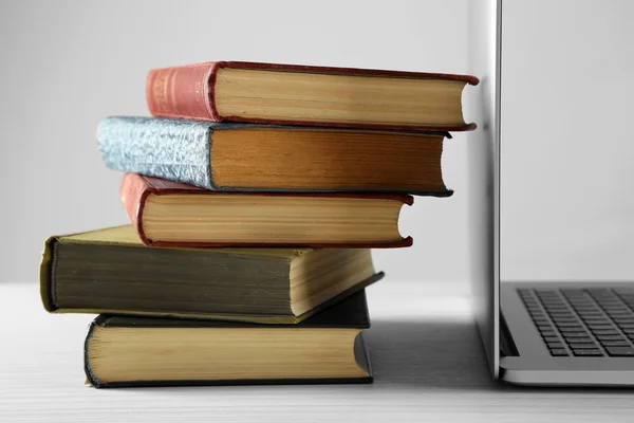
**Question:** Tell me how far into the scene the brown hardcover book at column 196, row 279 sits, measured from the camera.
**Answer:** Its depth is about 67.0 cm.

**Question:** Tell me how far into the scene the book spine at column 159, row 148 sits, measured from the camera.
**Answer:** Its depth is about 71.1 cm.

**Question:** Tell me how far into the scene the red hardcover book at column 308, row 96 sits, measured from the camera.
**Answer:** Its depth is about 67.3 cm.

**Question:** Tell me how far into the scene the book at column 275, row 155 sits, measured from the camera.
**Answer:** Its depth is about 67.2 cm.

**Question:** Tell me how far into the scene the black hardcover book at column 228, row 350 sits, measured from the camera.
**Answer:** Its depth is about 66.3 cm.

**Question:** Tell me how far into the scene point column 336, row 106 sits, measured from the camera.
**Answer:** Its depth is about 68.0 cm.

